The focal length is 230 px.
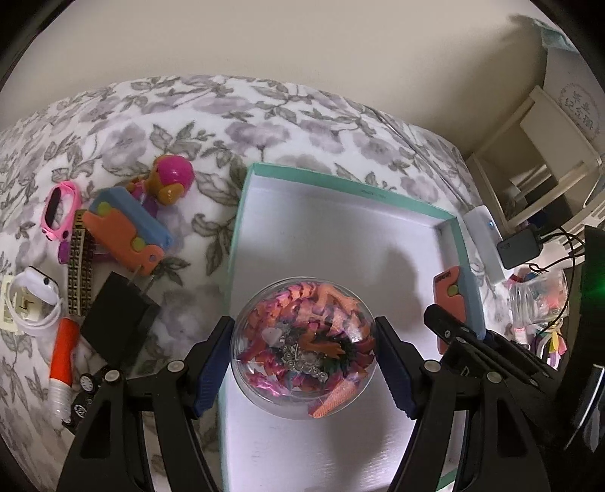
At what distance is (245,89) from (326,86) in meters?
0.143

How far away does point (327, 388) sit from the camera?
0.092 metres

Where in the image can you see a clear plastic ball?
(303, 347)

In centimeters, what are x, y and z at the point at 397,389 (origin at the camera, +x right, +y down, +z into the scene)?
(3.7, 4.9, 7.4)

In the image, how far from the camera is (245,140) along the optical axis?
220 millimetres

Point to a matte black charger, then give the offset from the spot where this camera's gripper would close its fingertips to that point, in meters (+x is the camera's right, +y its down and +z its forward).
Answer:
(119, 318), offset (-0.111, 0.001, -0.024)

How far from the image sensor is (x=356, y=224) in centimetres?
21.2

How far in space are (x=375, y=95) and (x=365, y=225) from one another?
0.979ft

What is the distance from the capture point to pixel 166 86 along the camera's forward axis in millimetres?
231

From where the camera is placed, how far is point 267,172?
0.182 meters

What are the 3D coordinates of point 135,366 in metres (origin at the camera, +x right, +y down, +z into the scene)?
(-0.118, 0.076, 0.122)

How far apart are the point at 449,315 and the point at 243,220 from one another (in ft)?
0.582

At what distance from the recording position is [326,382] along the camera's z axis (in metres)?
0.092

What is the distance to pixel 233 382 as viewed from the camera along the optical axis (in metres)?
0.138

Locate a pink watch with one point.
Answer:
(61, 210)

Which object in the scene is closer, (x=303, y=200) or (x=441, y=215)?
(x=303, y=200)

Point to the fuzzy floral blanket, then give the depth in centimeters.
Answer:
(197, 113), 21.8 centimeters

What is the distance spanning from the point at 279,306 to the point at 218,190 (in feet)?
0.461

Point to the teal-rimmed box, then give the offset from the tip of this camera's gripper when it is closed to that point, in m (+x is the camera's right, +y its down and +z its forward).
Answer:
(242, 211), offset (-0.042, -0.069, 0.028)

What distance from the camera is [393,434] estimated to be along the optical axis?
0.147 meters

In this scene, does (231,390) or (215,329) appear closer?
(215,329)

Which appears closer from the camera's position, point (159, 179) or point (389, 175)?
point (159, 179)
